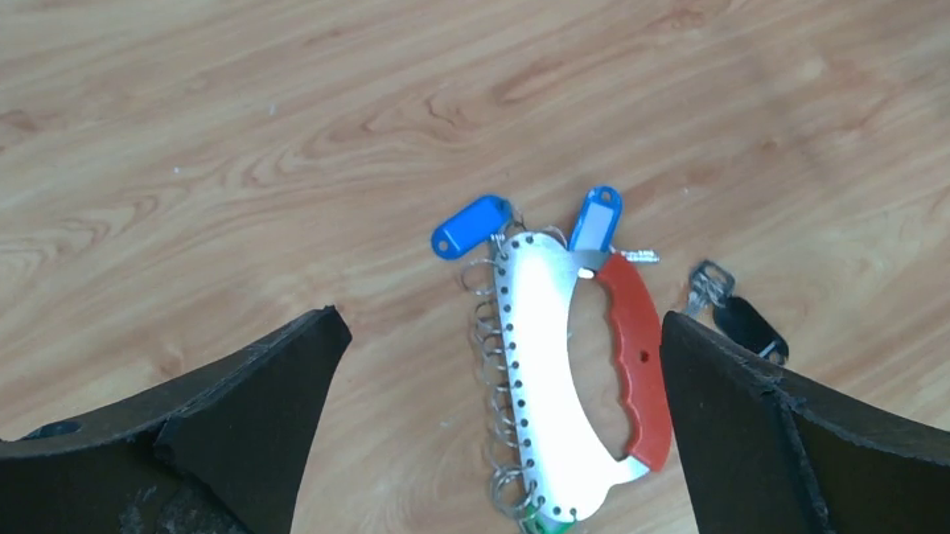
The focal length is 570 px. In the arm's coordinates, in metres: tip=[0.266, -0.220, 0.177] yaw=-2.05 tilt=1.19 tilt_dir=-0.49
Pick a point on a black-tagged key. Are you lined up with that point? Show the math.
Black-tagged key: pixel (740, 323)
Where the gripper would land if lowered straight down: (484, 378)
Error right in the image ≈ 0.140 m
Error up in the image ≈ 0.031 m
Image right, in the arm's axes = (cos(yaw), sin(yaw)) = (cos(-2.05), sin(-2.05)) = (-0.461, -0.887)
Image up, in the arm's axes = (-sin(yaw), cos(yaw)) = (0.887, -0.461)
Move = error right · image right + error up · image up = 0.140 · (-0.461, -0.887) + 0.031 · (0.887, -0.461) = (-0.037, -0.138) m
Goal = tip + move = (0.266, -0.220) + (-0.037, -0.138) = (0.229, -0.358) m
Length of the move = √((-0.037)² + (-0.138)²) = 0.143 m
Lined up (within 0.02 m)? 0.143 ≥ 0.02, so no
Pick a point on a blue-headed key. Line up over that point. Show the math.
Blue-headed key: pixel (480, 220)
Where the gripper would land if lowered straight down: (484, 378)
Error right in the image ≈ -0.004 m
Error up in the image ≈ 0.087 m
Image right, in the arm's axes = (cos(yaw), sin(yaw)) = (cos(-2.05), sin(-2.05)) = (-0.461, -0.887)
Image up, in the arm's axes = (-sin(yaw), cos(yaw)) = (0.887, -0.461)
Move = error right · image right + error up · image up = -0.004 · (-0.461, -0.887) + 0.087 · (0.887, -0.461) = (0.079, -0.037) m
Goal = tip + move = (0.266, -0.220) + (0.079, -0.037) = (0.345, -0.257) m
Length of the move = √(0.079² + (-0.037)²) = 0.087 m
Lined up before moving (within 0.02 m)? 0.087 ≥ 0.02, so no
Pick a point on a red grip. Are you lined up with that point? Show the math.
Red grip: pixel (636, 323)
Where the gripper would land if lowered straight down: (484, 378)
Error right in the image ≈ 0.082 m
Error up in the image ≈ 0.030 m
Image right, in the arm's axes = (cos(yaw), sin(yaw)) = (cos(-2.05), sin(-2.05)) = (-0.461, -0.887)
Image up, in the arm's axes = (-sin(yaw), cos(yaw)) = (0.887, -0.461)
Move = error right · image right + error up · image up = 0.082 · (-0.461, -0.887) + 0.030 · (0.887, -0.461) = (-0.011, -0.087) m
Goal = tip + move = (0.266, -0.220) + (-0.011, -0.087) = (0.255, -0.307) m
Length of the move = √((-0.011)² + (-0.087)²) = 0.088 m
Lined up (within 0.02 m)? 0.088 ≥ 0.02, so no
